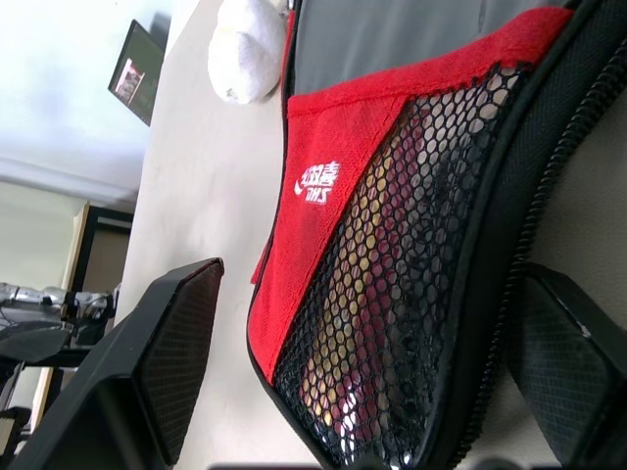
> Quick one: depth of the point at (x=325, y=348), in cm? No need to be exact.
12 centimetres
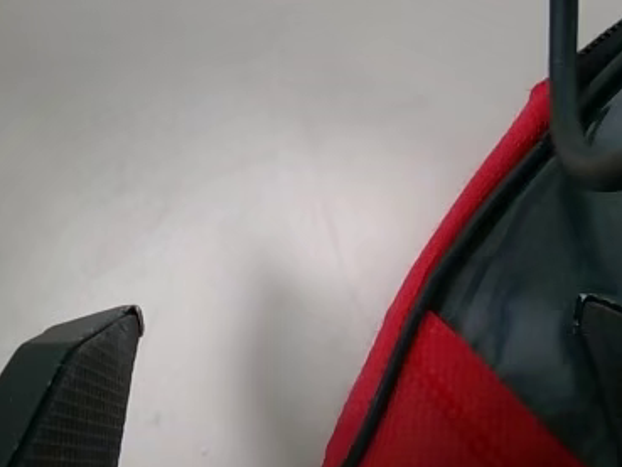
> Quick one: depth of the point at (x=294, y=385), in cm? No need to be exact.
12 centimetres
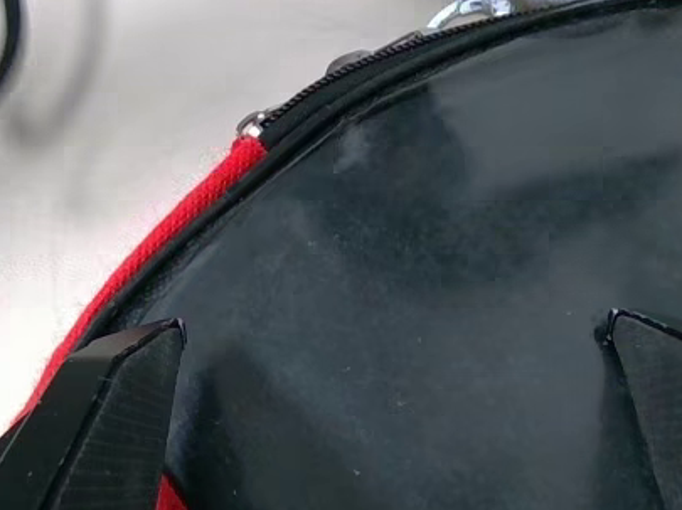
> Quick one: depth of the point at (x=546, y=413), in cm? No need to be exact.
10 centimetres
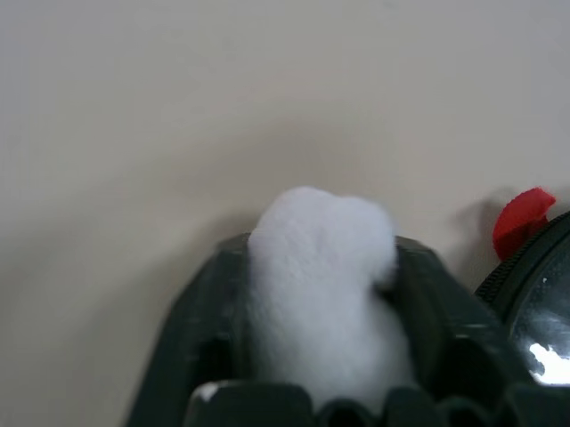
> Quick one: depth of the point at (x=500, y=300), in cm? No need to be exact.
10 centimetres
